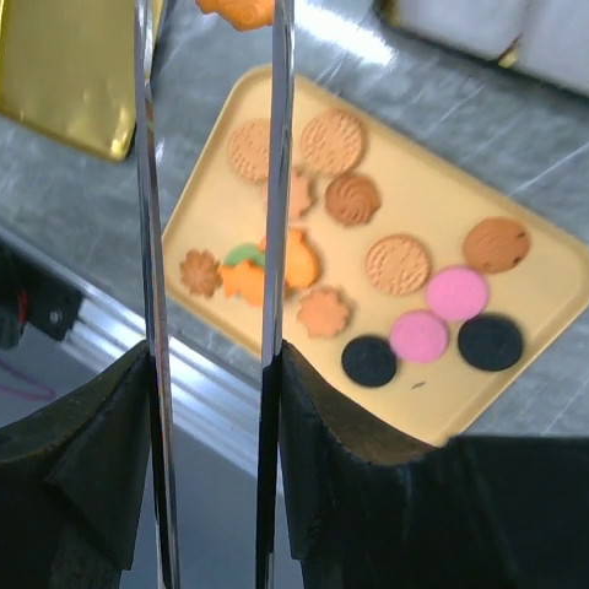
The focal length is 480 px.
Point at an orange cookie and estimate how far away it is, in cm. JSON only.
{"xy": [396, 260], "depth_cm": 37.4}
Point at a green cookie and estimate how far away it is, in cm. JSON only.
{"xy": [249, 252], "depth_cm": 41.9}
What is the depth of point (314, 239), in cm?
40.2
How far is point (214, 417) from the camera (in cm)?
49.3
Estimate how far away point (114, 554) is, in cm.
9.6
